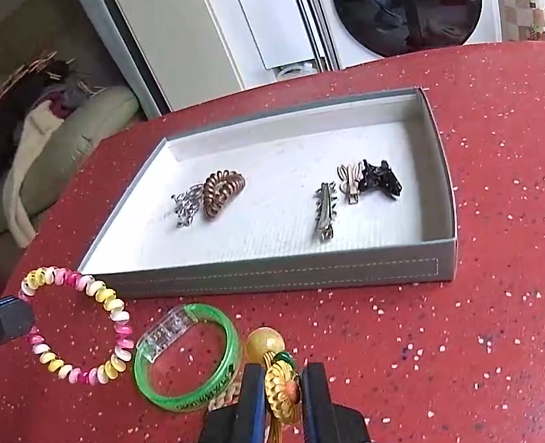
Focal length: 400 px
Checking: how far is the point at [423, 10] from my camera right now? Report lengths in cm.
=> 112.5 centimetres
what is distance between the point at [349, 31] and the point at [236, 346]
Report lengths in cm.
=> 126.5 centimetres
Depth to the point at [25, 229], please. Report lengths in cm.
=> 108.4 centimetres
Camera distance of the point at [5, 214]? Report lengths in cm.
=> 104.6 centimetres
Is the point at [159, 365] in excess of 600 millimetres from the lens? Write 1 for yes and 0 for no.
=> 0
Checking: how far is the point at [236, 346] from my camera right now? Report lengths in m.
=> 0.235 metres
